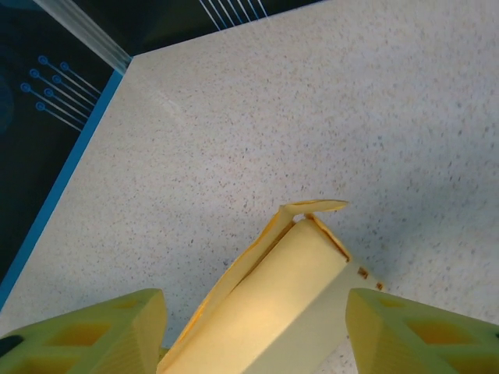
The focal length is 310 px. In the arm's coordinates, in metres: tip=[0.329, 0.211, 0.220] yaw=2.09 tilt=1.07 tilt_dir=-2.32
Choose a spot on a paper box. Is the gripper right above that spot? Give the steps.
Paper box: pixel (273, 312)
Going straight down, the gripper lands at: (375, 344)
Offset right in the image ≈ -0.028 m
Offset up in the image ≈ 0.009 m
Image right, in the arm's axes = (cos(yaw), sin(yaw)) = (cos(2.09), sin(2.09)) = (-0.496, 0.868)
Image up, in the arm's axes = (-sin(yaw), cos(yaw)) = (-0.868, -0.496)
Move = offset right · image right + offset up · image up = -0.028 · (-0.496, 0.868) + 0.009 · (-0.868, -0.496) = (0.006, -0.029) m
Goal = tip + move = (0.329, 0.211) + (0.006, -0.029) = (0.335, 0.182) m
Length of the move = √(0.006² + (-0.029)²) = 0.030 m
Lined up (within 0.02 m)? 0.030 ≥ 0.02, so no
